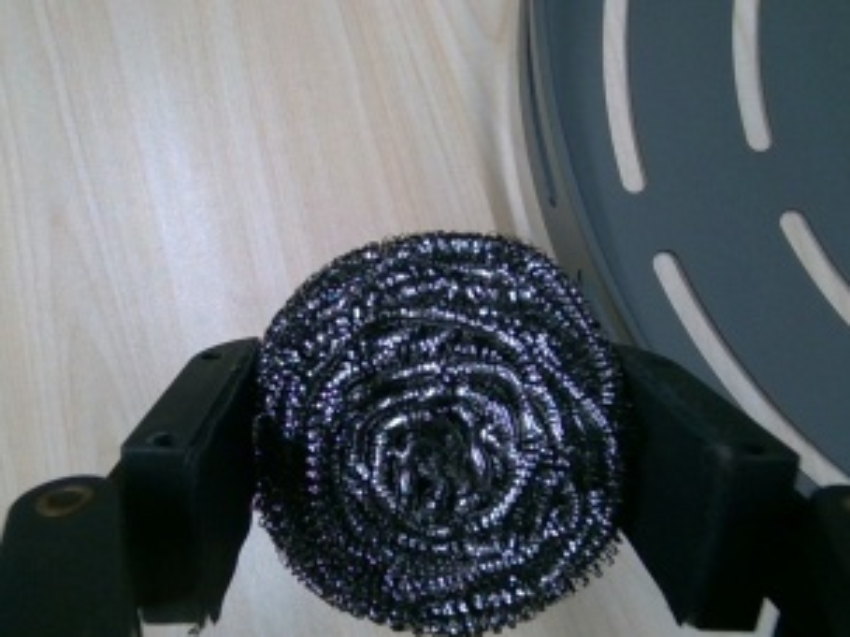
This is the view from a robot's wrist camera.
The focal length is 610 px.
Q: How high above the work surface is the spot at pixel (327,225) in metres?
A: 0.000 meters
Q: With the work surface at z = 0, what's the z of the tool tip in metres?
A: 0.087 meters
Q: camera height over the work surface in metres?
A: 0.200 meters
